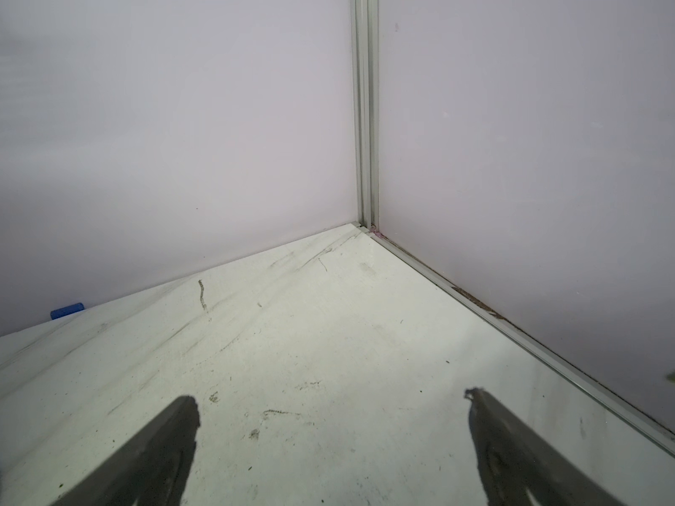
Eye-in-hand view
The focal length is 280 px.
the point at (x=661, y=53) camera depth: 20.4 cm
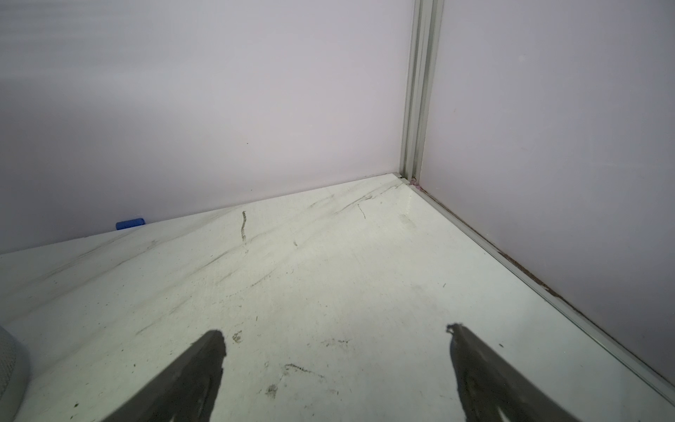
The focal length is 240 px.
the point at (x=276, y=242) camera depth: 31.1 cm
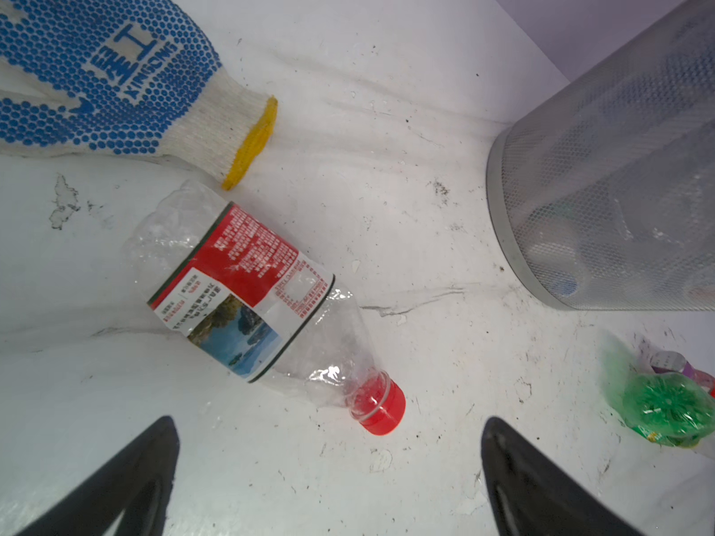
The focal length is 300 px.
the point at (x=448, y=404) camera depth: 25.2 cm
